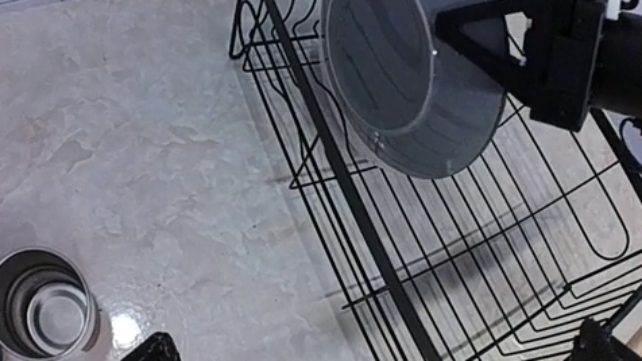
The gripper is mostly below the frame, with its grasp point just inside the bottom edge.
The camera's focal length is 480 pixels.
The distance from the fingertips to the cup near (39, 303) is 345 mm.
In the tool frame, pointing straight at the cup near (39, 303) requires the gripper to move down.
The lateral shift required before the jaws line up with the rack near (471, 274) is 108 mm right.
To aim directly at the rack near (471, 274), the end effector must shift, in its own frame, down.
